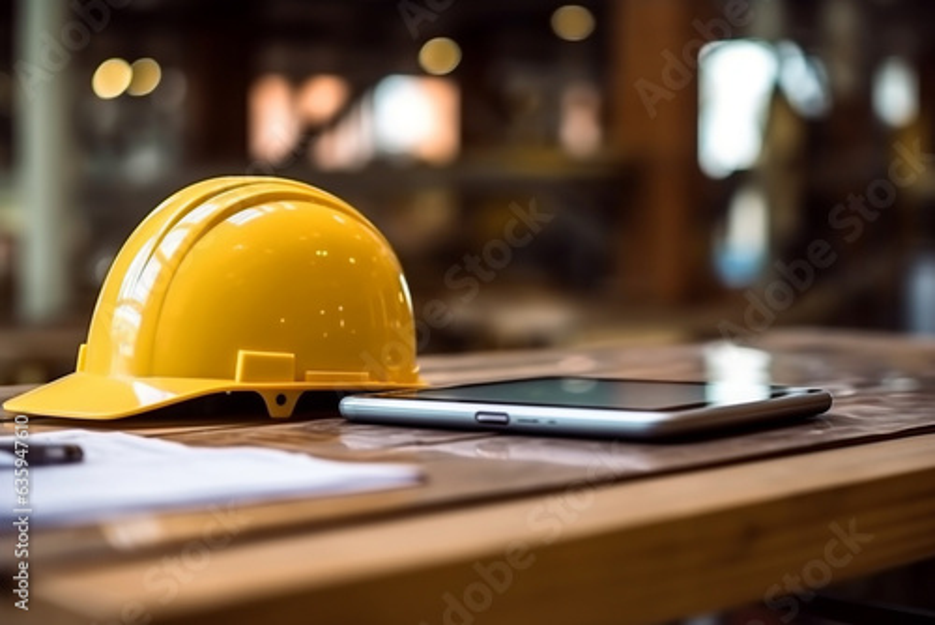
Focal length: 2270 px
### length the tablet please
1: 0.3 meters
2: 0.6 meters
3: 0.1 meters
1: 0.3 meters

